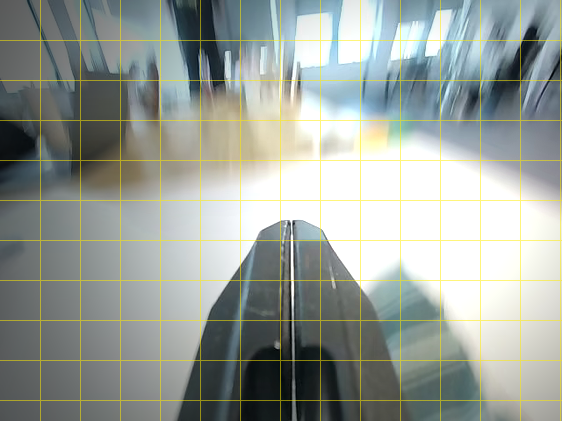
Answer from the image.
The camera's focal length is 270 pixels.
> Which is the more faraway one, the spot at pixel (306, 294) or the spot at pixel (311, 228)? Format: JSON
{"answer": "spot at pixel (311, 228)"}
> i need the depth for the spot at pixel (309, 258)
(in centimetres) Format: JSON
{"answer_cm": 7.0}
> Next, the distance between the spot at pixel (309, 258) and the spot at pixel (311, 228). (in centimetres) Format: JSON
{"answer_cm": 1.7}
